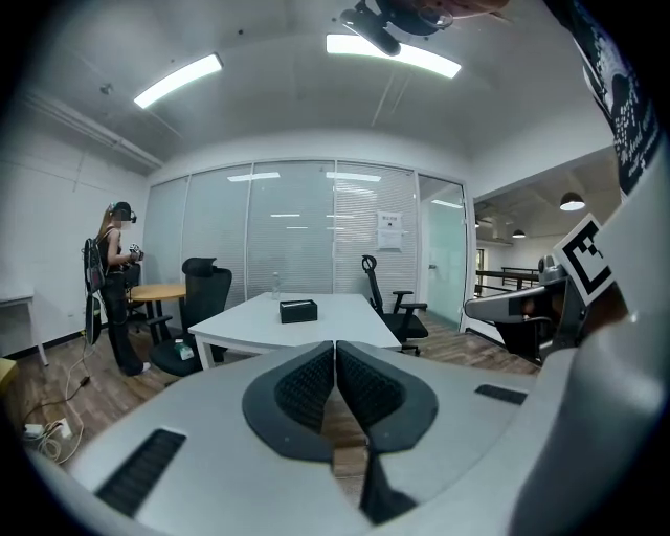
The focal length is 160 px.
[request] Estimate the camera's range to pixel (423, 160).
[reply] 186 cm
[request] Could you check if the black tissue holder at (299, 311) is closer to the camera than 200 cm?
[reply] Yes
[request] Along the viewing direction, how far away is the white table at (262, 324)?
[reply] 77 cm
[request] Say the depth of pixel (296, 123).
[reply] 178 cm
